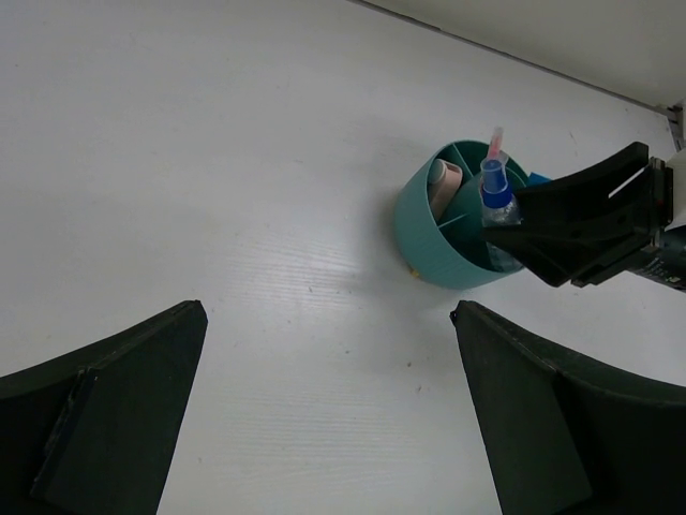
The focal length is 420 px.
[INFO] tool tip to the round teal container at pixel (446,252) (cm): 27
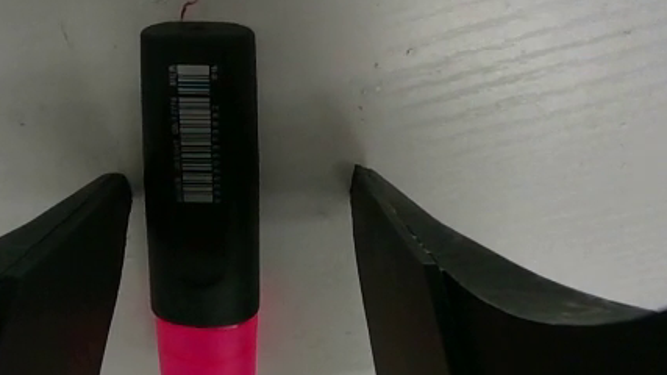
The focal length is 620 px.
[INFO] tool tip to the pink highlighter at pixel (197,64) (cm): 4
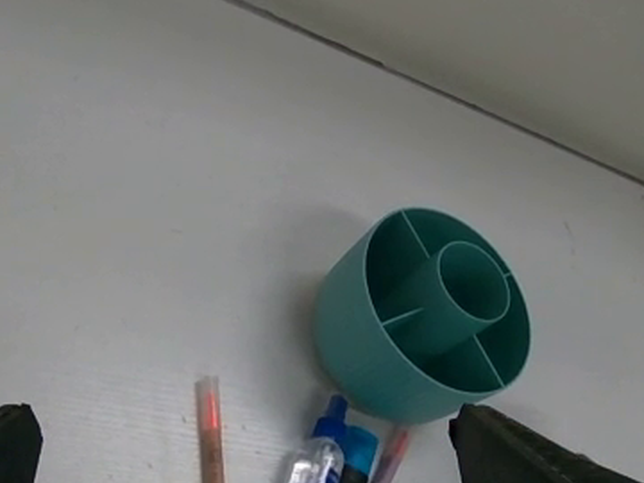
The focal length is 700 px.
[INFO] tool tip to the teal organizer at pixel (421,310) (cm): 34
